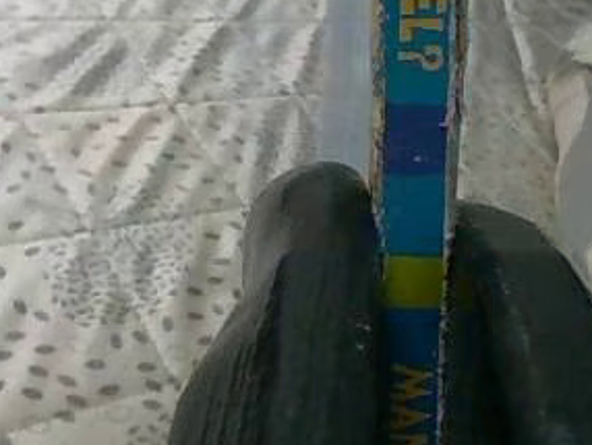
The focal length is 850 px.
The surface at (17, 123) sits 48 centimetres from the camera.
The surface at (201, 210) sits 48 centimetres from the camera.
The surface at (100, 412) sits 37 centimetres from the camera.
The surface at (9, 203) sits 44 centimetres from the camera.
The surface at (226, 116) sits 55 centimetres from the camera.
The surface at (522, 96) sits 72 centimetres from the camera.
